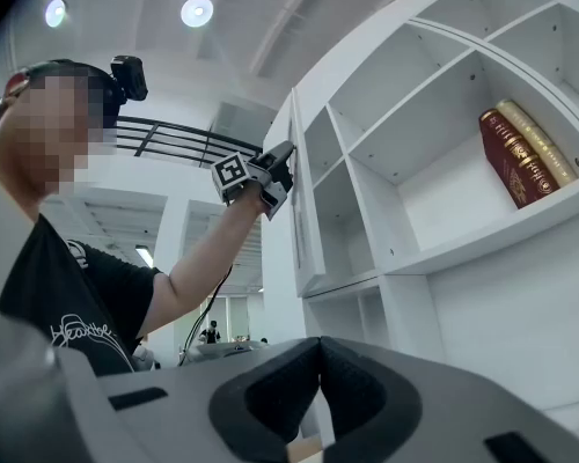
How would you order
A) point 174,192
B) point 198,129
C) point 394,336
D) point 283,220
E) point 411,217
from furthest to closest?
point 198,129 > point 174,192 > point 283,220 > point 411,217 > point 394,336

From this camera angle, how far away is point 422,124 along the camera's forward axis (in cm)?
32.1

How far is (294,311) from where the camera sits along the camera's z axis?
1014 mm

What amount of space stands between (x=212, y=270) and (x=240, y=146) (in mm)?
2797

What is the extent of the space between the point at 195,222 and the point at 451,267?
2.749 m

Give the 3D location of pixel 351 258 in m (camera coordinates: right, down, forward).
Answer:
(0.244, 0.106, 0.657)

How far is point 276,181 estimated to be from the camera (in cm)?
39.5

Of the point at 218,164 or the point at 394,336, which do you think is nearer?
the point at 394,336

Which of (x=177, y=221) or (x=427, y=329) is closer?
(x=427, y=329)

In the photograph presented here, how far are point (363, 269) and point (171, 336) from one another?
1.455m

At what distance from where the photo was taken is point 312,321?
458 mm

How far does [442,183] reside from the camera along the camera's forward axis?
37.8 cm

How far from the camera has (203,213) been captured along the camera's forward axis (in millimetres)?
1907

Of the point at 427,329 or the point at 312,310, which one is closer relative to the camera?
the point at 427,329

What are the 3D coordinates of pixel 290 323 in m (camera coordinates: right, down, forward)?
(-0.010, 0.595, 1.047)

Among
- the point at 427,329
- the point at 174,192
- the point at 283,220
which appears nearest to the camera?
the point at 427,329

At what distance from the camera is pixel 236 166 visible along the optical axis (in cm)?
35.0

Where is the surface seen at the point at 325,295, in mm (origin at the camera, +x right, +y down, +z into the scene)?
(88, 159, 406)

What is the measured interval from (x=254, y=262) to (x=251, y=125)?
3060 mm

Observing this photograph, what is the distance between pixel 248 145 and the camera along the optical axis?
2702 millimetres

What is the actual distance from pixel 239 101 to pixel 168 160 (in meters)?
1.986

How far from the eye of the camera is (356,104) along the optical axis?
55.8cm

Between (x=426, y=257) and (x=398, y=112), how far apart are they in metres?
0.323
